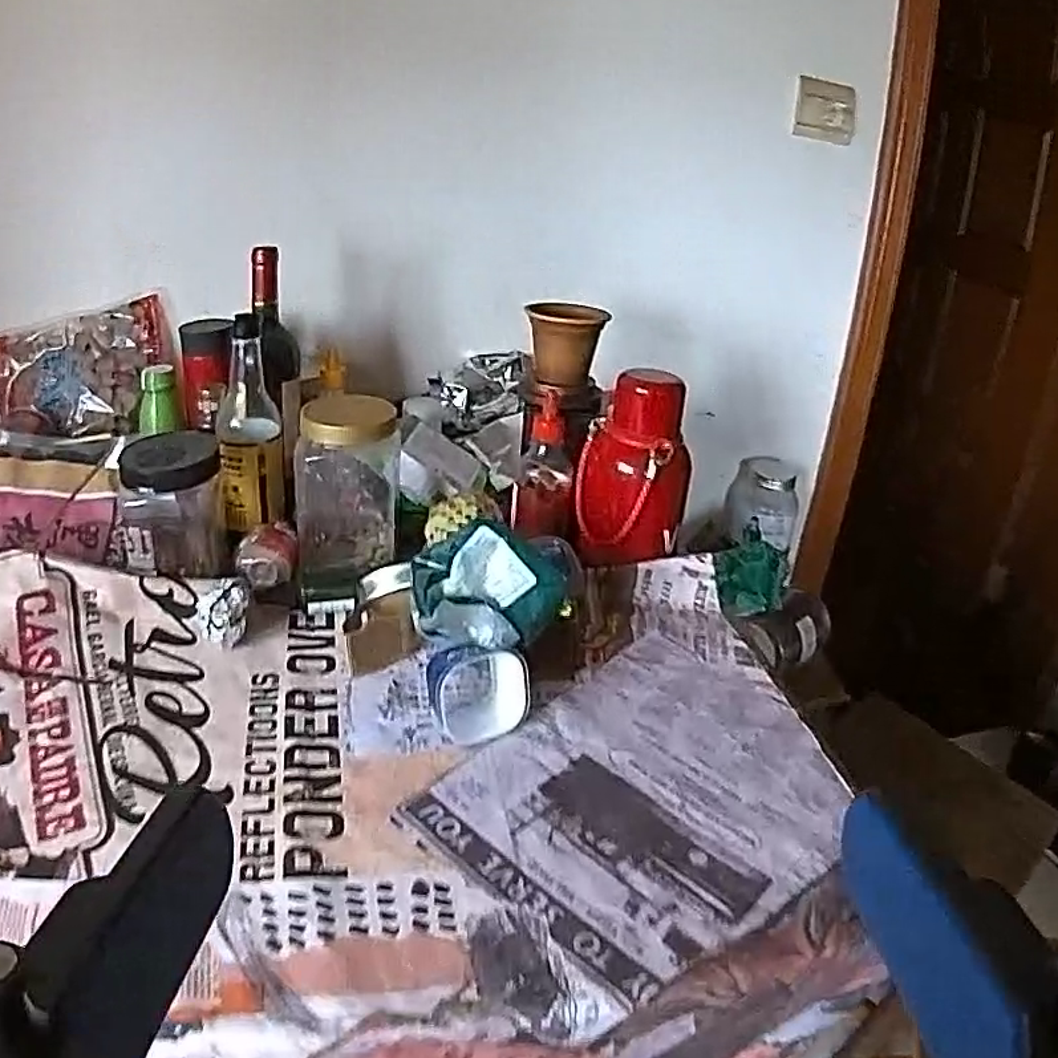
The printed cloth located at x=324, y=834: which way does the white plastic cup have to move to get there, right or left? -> left
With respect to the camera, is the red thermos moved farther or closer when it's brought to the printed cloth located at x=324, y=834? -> closer
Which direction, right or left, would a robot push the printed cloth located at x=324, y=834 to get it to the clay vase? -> right
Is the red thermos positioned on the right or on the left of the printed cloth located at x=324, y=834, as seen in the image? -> right
